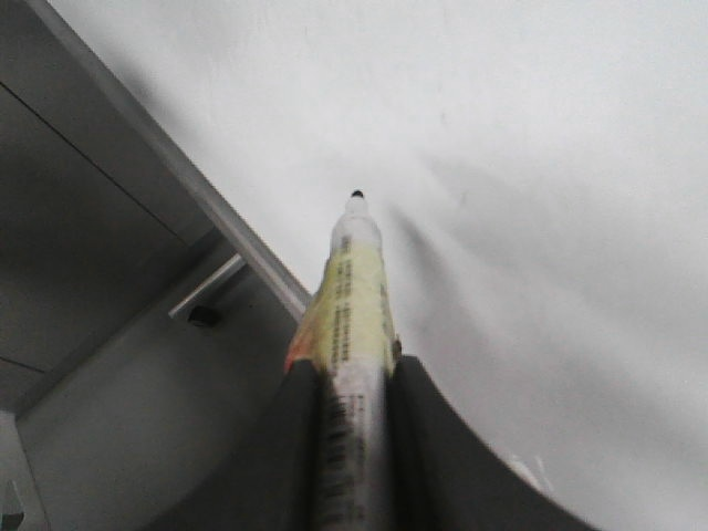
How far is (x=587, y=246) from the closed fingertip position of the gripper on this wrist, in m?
0.10

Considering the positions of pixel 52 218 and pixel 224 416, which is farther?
pixel 224 416

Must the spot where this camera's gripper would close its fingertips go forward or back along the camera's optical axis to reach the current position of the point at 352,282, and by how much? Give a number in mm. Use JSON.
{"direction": "forward", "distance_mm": 18}

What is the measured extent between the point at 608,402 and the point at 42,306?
1187 millimetres

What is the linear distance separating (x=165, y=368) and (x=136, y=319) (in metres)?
0.14

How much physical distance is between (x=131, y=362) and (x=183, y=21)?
113.0 centimetres

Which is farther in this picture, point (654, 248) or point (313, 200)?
point (313, 200)

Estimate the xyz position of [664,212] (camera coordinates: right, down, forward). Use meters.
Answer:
(0.085, -0.011, 0.152)

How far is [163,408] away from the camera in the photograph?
1.21 m

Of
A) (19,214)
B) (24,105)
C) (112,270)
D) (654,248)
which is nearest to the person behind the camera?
(654,248)

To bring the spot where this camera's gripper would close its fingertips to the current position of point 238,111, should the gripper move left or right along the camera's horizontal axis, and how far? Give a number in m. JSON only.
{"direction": "left", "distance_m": 0.065}

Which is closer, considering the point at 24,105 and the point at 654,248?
the point at 654,248

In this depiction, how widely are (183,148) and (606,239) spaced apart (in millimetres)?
273

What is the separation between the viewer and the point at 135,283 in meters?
1.23

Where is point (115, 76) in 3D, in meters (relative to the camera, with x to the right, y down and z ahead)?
(-0.181, -0.132, 0.408)

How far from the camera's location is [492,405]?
21.7 centimetres

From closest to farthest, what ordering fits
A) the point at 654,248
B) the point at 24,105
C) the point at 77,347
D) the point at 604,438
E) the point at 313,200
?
the point at 654,248
the point at 604,438
the point at 313,200
the point at 24,105
the point at 77,347

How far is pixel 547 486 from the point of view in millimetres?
207

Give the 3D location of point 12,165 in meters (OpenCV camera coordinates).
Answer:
(-0.547, -0.140, 0.864)

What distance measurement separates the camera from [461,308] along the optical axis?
0.21 m

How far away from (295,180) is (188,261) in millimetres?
1070

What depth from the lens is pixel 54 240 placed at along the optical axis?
1017mm

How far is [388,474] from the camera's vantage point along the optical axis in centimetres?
9.6

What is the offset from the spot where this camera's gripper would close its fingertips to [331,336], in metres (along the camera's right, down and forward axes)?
(-0.007, -0.013, 0.006)

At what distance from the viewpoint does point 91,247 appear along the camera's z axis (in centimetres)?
108.1

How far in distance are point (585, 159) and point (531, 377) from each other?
0.269ft

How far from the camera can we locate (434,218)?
8.41 inches
